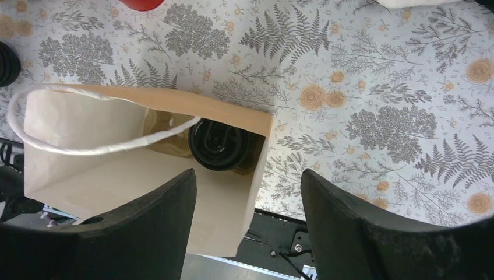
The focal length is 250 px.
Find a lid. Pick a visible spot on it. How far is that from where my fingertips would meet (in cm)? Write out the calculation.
Where the fingertips would meet: pixel (248, 174), depth ~ 14.9 cm
Lid: pixel (220, 142), depth ~ 34.2 cm
Forward = object depth - fingertip depth = 34.2 - 14.9 = 19.3 cm
Right of the fingertips ~ -3.8 cm
Down from the fingertips ~ -1.9 cm
Total distance = sqrt(forward**2 + right**2 + down**2) = sqrt(19.3**2 + (-3.8)**2 + (-1.9)**2) = 19.8 cm
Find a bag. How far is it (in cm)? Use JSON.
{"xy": [88, 173], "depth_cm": 30.0}
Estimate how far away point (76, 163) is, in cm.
28.3
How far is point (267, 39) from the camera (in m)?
0.449
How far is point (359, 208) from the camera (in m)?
0.087
